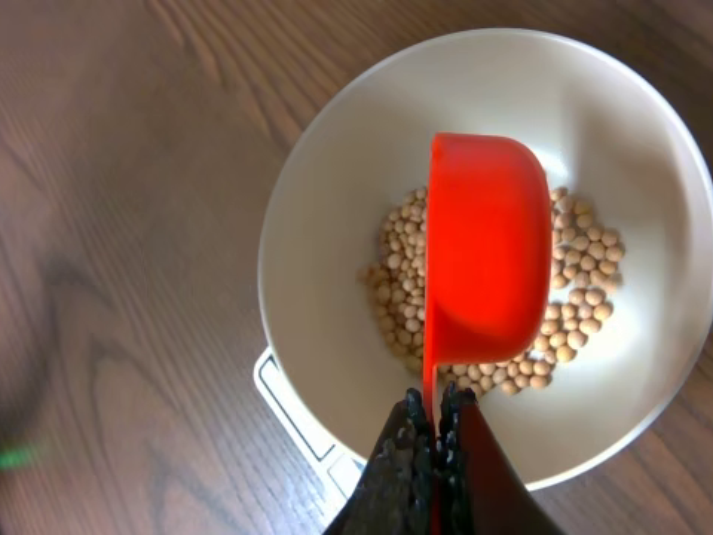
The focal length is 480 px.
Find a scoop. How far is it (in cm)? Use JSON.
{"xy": [490, 208], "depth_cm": 10.2}
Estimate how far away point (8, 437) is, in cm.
38.3
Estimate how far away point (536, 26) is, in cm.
28.7
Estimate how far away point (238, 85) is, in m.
0.364
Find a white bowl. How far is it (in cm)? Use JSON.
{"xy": [520, 83], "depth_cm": 19.5}
